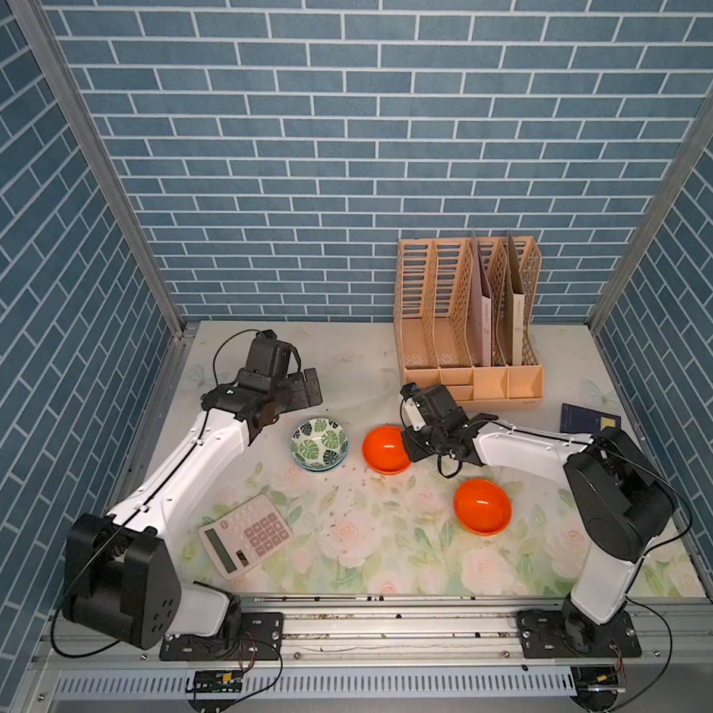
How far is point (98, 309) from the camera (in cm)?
91.5
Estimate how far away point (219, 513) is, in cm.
89.2
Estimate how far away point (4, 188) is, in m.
0.67
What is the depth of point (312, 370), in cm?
78.2
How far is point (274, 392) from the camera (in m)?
0.68
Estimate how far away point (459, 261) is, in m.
1.09
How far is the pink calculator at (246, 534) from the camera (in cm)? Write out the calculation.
Opposite edges: (233, 509), (260, 560)
Real size ~ 11.2 cm
Apparent size = sqrt((260 - 233)**2 + (560 - 509)**2) = 58 px
Focal length ~ 440 px
Depth = focal length * real size / apparent size = 440 * 11.2 / 58 = 85.0 cm
